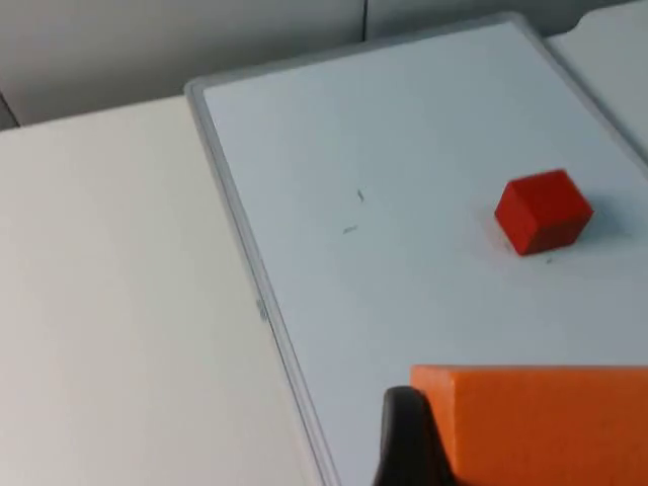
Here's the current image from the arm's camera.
closest to lens, the red cube at x=544, y=211 or the orange cube at x=548, y=420 = the orange cube
the red cube at x=544, y=211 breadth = 76mm
